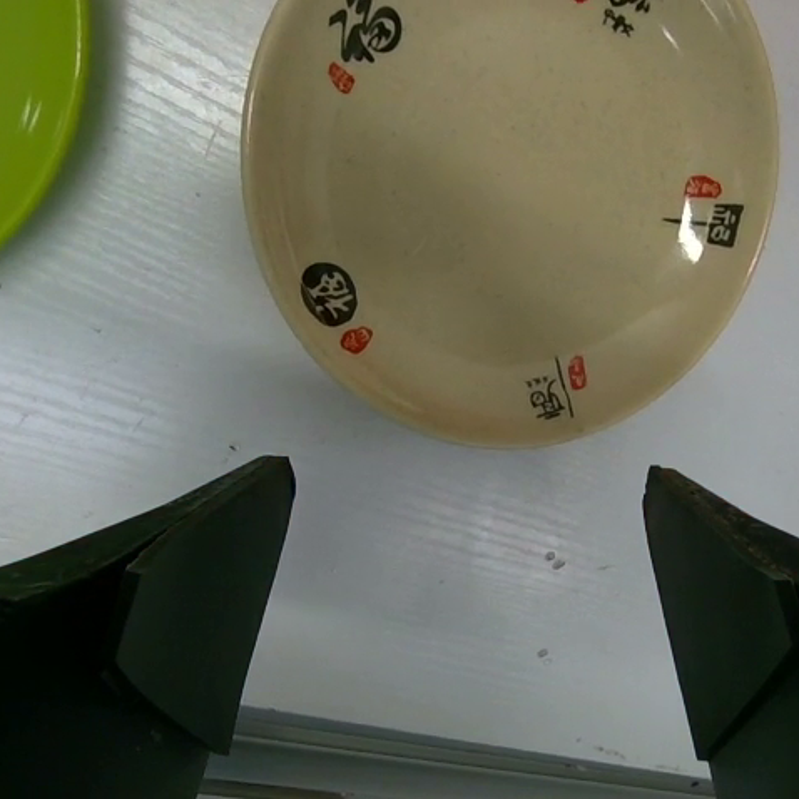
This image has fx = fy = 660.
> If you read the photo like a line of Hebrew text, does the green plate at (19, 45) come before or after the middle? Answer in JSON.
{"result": "after"}
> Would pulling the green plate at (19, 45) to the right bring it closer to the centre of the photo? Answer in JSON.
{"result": "yes"}
